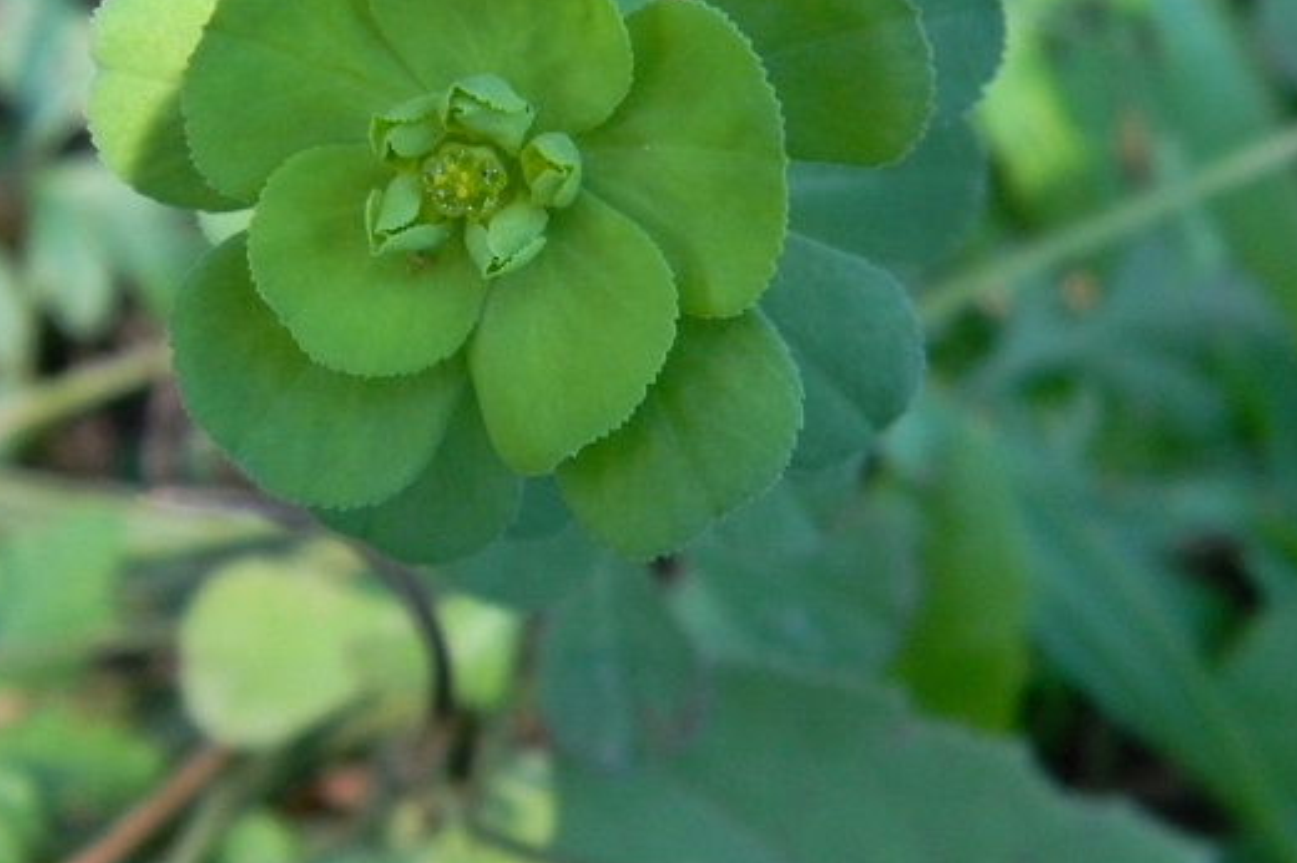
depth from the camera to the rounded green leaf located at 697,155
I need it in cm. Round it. 13 cm.
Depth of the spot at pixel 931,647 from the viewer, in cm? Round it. 20 cm.
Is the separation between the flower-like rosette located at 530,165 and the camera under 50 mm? No.
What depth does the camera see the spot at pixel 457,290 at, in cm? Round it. 13 cm.
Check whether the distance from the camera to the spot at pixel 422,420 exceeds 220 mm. No.
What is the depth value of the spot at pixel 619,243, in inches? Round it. 5 in.
